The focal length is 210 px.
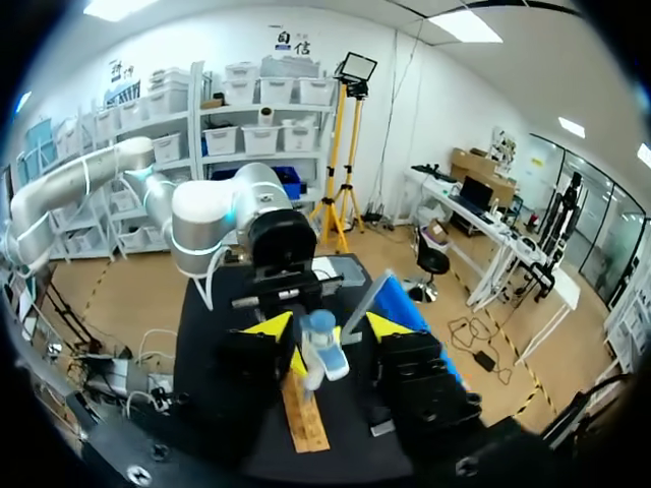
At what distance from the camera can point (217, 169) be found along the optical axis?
2.005 m

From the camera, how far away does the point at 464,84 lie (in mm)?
2143

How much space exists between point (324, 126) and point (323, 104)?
0.409 meters

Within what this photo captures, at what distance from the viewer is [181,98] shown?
1.225 metres

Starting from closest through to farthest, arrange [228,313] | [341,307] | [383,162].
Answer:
[228,313] → [341,307] → [383,162]

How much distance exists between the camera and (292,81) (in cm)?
135.7

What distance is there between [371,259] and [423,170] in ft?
3.867

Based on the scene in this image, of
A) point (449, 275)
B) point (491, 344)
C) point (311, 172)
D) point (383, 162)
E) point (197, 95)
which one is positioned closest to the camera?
point (197, 95)

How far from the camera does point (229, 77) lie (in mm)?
1229

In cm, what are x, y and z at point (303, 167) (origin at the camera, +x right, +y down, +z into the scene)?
(-29.4, -78.6, 230.9)

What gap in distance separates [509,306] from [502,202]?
1.755m

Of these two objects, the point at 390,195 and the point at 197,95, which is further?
the point at 390,195

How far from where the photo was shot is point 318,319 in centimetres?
14.5

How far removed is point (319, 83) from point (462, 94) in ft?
7.931

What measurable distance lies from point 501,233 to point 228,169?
2.699 meters

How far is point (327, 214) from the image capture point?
2.032 m

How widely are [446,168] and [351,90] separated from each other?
2030 mm

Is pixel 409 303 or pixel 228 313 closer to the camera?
pixel 409 303

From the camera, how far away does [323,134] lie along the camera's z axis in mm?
2014

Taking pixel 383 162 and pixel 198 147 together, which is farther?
pixel 383 162

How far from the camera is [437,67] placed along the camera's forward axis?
1942mm

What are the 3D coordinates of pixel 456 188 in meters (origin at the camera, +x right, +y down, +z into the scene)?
(1.358, -0.525, 1.986)

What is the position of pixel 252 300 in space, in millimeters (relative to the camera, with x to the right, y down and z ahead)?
(-83, 68, 214)
